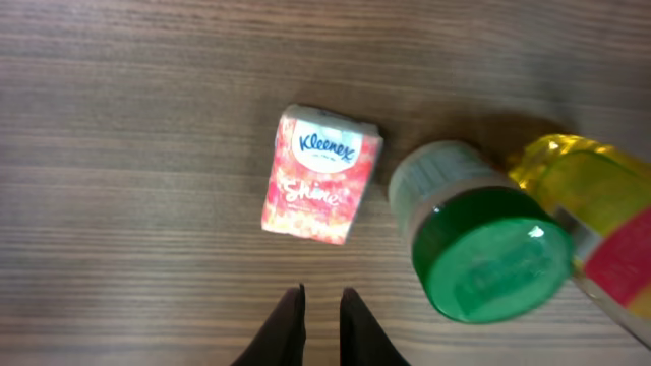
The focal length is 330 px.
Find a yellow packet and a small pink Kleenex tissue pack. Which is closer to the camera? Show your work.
Yellow packet: pixel (600, 204), depth ~ 14.0 cm
Small pink Kleenex tissue pack: pixel (323, 176), depth ~ 18.1 cm
Comparison: 14.0 < 18.1
Answer: yellow packet
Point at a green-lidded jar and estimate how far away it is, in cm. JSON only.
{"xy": [488, 252], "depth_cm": 13.9}
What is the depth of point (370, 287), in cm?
26.3
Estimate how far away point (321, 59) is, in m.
0.176
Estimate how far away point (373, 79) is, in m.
0.183
